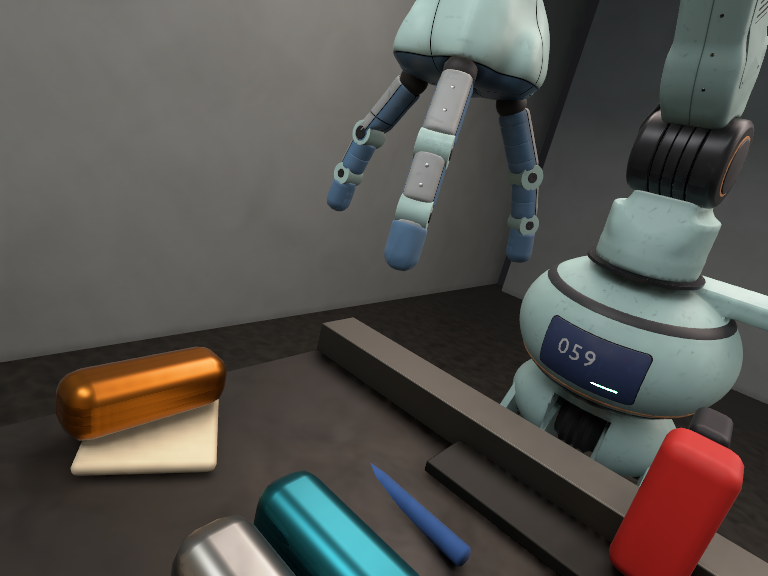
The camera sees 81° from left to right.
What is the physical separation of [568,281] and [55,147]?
1.60 metres

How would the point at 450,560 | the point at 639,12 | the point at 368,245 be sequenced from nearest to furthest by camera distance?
the point at 450,560, the point at 368,245, the point at 639,12

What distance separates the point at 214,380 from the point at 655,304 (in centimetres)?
59.5

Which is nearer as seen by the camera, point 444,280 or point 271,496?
point 271,496

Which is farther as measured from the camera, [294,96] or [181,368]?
[294,96]

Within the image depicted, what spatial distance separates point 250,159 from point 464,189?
182.4 centimetres

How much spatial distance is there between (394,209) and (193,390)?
8.292 ft

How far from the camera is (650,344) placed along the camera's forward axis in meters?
0.62

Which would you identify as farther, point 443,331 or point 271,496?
point 443,331

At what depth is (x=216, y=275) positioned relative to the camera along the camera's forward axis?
2069 millimetres

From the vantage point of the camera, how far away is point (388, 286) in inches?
122.17

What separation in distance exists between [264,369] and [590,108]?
3849 mm

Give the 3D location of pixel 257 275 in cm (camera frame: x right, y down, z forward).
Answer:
(-62.8, -6.2, 224.1)

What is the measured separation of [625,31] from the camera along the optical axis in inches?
133.24

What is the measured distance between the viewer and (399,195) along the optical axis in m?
2.82

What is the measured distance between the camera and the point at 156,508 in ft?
1.05

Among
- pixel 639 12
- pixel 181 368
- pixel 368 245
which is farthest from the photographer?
pixel 639 12

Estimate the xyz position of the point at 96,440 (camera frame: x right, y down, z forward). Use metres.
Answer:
(-0.223, 0.118, 0.350)

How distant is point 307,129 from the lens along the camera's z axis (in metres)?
2.14

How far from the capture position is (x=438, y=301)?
11.257ft

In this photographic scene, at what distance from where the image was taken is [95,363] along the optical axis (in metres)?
1.69

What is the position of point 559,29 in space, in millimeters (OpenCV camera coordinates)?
(1360, -2004, 3498)

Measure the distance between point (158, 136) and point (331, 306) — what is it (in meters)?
1.37
